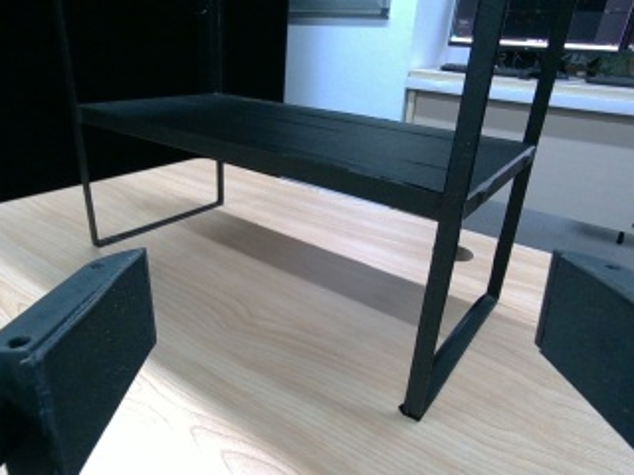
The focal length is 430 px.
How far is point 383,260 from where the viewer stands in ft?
1.91

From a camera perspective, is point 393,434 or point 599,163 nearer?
point 393,434

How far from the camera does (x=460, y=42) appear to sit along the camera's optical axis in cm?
245.2

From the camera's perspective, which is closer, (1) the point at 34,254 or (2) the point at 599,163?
(1) the point at 34,254

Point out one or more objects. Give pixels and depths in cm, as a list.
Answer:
- rack (323, 149): 36.7 cm

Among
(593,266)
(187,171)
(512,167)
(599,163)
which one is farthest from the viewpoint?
(599,163)

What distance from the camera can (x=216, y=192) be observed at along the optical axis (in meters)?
0.76

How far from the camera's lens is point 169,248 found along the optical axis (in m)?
0.56

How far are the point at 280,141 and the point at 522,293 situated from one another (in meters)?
0.35

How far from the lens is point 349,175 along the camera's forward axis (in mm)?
310

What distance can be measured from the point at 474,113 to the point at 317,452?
0.815 feet

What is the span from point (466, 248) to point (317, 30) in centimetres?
226.8

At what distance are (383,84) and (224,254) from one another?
2087mm

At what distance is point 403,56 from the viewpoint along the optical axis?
227.8 cm

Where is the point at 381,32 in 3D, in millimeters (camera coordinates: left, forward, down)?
(-344, 2306, -1098)

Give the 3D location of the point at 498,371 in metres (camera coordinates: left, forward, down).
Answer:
(-0.166, 0.396, 0.122)

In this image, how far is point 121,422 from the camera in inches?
12.20

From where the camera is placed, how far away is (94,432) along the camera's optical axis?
6.6 cm
